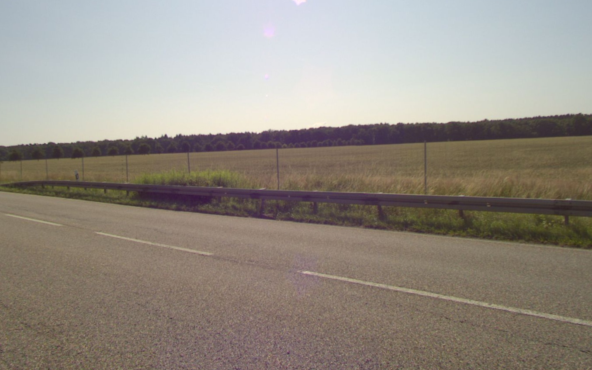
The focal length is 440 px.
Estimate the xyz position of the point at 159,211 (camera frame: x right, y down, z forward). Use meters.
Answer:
(-4.87, 0.92, 15.23)

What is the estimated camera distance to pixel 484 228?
31.5 ft

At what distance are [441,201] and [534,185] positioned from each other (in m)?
7.33

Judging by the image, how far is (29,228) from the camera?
11.1m

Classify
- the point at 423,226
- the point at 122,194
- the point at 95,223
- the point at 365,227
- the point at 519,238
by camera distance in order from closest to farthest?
the point at 519,238, the point at 423,226, the point at 365,227, the point at 95,223, the point at 122,194

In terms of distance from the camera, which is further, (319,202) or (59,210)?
(59,210)

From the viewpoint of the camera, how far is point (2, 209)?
51.2 feet

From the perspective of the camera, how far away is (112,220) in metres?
12.5

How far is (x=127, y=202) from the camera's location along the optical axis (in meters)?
17.0

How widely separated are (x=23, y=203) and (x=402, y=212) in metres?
16.6

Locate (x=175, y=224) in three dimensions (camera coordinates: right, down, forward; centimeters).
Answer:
(-327, 104, 1165)

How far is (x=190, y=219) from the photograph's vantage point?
41.7 feet

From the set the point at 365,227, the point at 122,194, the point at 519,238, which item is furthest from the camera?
the point at 122,194

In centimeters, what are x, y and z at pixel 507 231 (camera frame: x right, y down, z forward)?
(419, 89, 917)

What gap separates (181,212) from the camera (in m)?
14.6

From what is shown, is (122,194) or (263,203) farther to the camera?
(122,194)

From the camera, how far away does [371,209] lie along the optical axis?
38.0 feet

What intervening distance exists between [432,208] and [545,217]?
2181mm

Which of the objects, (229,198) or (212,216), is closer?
(212,216)

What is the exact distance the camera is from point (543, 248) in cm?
821

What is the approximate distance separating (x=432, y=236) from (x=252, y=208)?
581cm

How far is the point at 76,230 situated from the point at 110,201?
25.1 feet

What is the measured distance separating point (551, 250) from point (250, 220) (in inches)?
286
